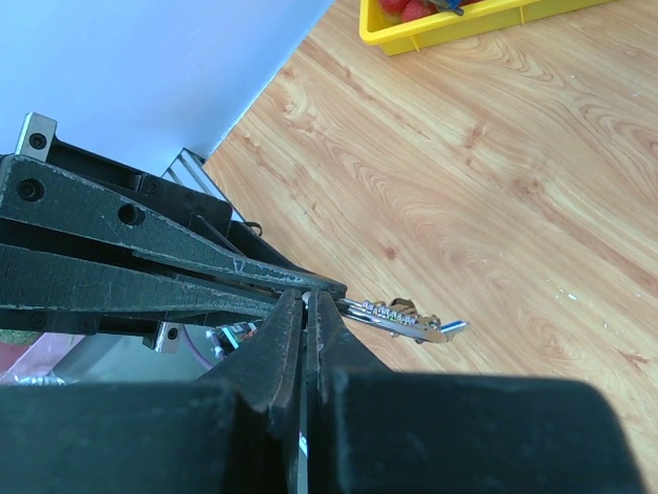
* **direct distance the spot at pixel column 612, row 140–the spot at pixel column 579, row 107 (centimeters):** 5.0
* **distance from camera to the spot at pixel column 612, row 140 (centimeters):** 47.7
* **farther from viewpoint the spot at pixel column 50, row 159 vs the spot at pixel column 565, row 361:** spot at pixel column 565, row 361
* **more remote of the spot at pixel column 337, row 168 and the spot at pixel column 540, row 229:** spot at pixel column 337, row 168
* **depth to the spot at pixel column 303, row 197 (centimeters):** 63.4
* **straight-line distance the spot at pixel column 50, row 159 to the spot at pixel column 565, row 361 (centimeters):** 47.0
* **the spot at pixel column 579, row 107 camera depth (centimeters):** 49.7
